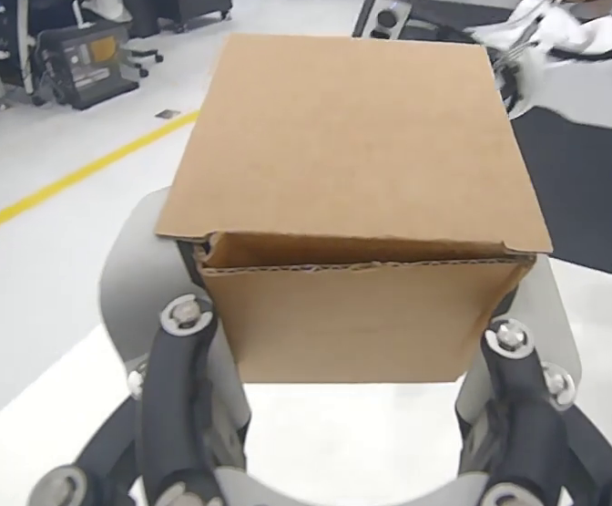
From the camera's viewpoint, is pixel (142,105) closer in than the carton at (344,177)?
No
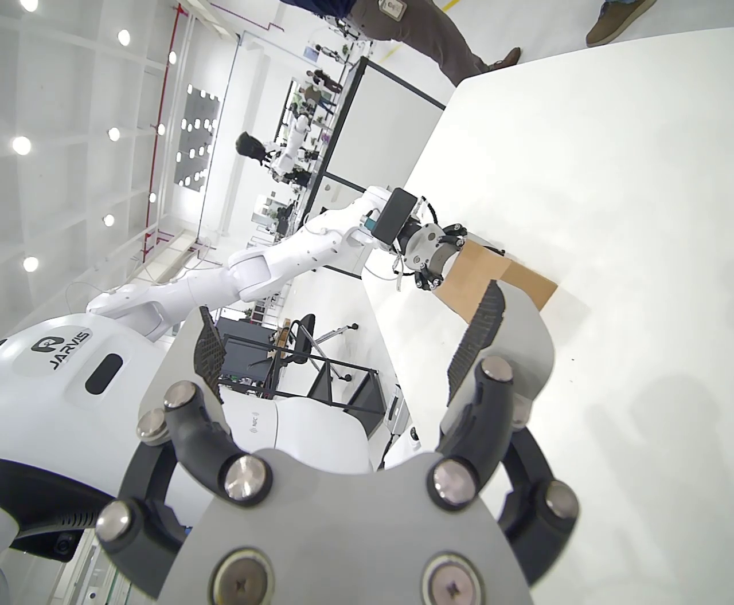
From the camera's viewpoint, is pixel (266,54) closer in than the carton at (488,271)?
No
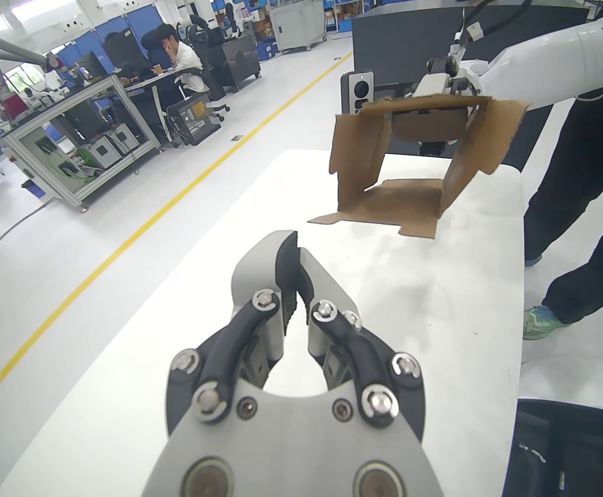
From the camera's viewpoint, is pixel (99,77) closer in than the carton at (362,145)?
No
